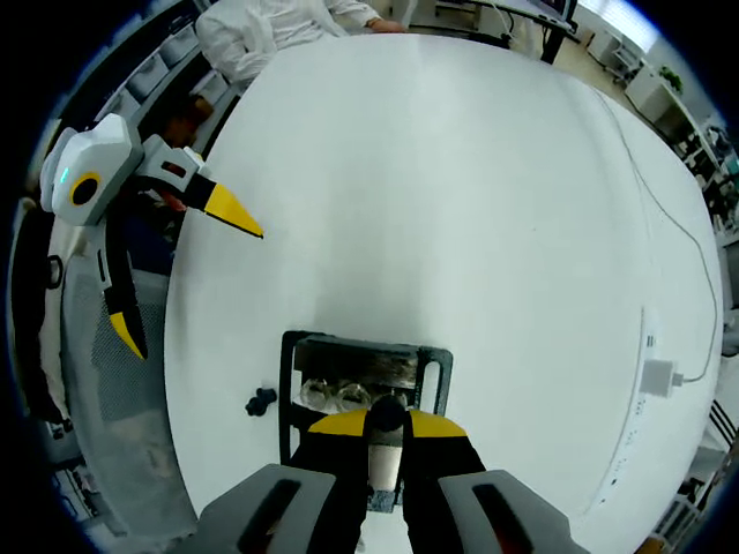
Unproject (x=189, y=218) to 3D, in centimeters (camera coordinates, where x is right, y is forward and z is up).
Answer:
(-23.6, 22.1, 9.2)

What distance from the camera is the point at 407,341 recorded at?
18.5 cm

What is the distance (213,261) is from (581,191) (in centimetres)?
40.5

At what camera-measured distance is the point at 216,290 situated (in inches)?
8.05

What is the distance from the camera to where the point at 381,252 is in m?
0.195

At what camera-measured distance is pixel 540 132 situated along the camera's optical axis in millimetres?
198

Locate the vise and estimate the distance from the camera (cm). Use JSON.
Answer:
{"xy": [303, 352], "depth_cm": 14.7}

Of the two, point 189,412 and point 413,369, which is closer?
point 413,369

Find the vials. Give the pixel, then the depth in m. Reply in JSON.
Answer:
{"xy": [341, 396], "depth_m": 0.136}

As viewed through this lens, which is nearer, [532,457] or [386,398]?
[386,398]

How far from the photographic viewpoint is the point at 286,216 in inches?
8.12

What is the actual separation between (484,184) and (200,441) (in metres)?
0.412

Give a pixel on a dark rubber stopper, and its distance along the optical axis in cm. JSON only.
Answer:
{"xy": [388, 410], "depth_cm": 11.5}

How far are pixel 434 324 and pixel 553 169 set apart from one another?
0.215 m

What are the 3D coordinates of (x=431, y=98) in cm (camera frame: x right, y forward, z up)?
(5.6, 21.2, 22.5)

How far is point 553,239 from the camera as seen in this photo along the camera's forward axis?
0.604ft

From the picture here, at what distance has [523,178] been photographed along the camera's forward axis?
0.193 meters

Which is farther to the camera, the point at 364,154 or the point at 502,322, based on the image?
the point at 364,154

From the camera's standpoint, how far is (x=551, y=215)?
18.7 centimetres

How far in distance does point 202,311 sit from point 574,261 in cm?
37.3
